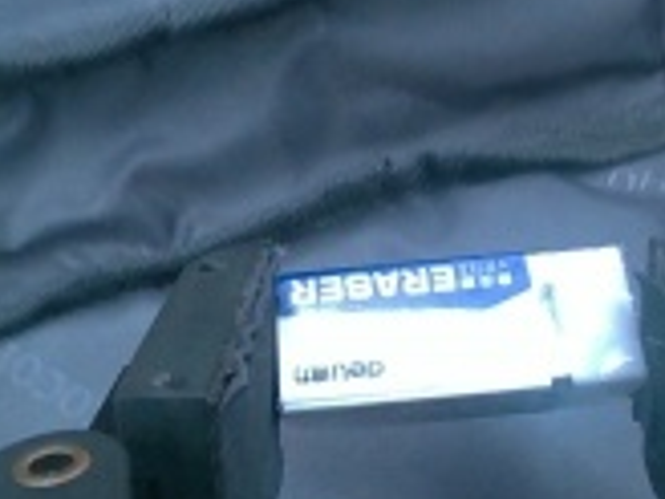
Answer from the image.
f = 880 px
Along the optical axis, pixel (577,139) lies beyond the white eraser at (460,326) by 2.9 inches.
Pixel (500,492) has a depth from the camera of 5.2 inches.
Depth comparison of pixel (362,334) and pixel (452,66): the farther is pixel (452,66).
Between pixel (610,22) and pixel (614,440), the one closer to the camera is pixel (614,440).
